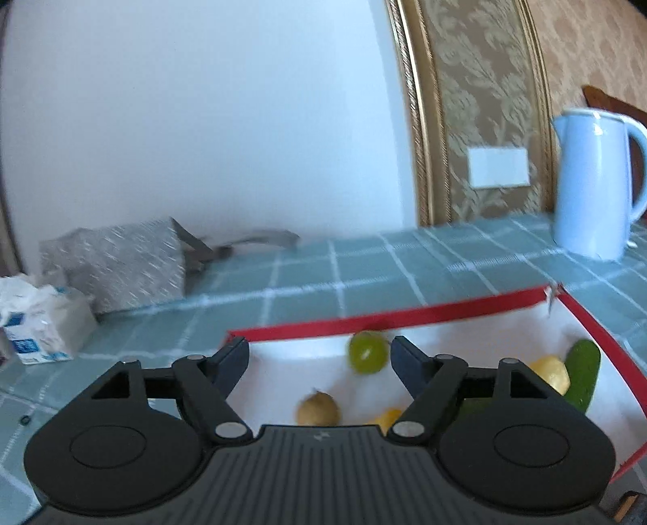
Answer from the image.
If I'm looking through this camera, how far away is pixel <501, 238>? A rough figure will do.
Around 45 cm.
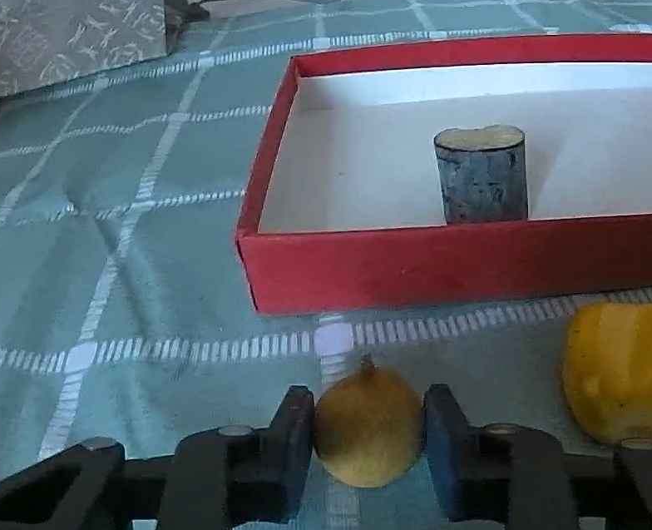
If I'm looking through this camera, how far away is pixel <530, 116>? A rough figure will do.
Around 31 cm.
